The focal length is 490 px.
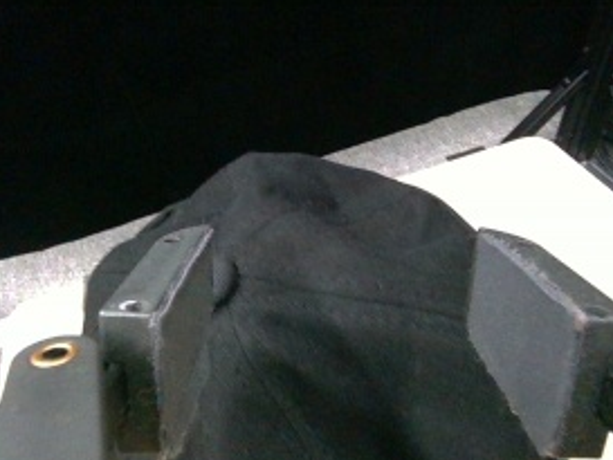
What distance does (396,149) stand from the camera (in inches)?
58.29

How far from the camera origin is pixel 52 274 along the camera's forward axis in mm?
1311

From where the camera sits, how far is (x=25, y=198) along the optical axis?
3.520 ft

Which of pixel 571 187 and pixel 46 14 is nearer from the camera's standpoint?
pixel 571 187

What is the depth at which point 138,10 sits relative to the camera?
879 mm

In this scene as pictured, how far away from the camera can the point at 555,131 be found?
143.4cm

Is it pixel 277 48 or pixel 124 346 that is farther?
pixel 277 48

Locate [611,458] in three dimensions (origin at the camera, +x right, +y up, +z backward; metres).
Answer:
(0.202, -0.152, -0.328)

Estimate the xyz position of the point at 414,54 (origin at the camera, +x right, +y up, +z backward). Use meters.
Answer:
(0.252, 0.411, -1.145)

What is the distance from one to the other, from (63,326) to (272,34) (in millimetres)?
752

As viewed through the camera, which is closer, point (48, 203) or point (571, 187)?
point (571, 187)

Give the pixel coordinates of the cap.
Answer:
(324, 326)

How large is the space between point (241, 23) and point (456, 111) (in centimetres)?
64.5

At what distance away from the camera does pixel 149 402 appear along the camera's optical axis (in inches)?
2.78

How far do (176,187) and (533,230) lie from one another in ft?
2.941

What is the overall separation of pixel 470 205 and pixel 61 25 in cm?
78.1

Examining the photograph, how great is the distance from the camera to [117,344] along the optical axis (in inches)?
2.70

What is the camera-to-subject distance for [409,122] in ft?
4.234
